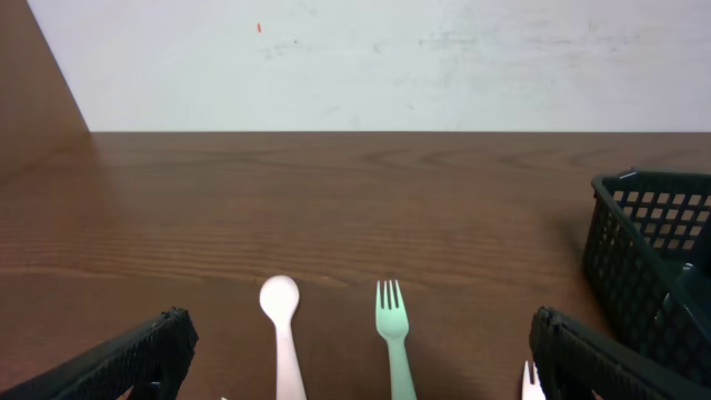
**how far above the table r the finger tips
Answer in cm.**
16.5 centimetres

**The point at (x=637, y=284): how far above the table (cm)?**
5.1 centimetres

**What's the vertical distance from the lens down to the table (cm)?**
24.6 centimetres

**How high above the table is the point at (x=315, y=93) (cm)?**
6.8 centimetres

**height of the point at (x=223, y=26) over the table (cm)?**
16.9 centimetres

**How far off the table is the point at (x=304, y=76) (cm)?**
9.5 centimetres

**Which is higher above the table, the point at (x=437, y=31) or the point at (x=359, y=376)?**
The point at (x=437, y=31)

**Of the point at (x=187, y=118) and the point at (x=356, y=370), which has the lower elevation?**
The point at (x=356, y=370)

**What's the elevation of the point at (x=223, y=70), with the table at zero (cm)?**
10.5 centimetres

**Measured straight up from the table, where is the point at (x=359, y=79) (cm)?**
8.9 centimetres

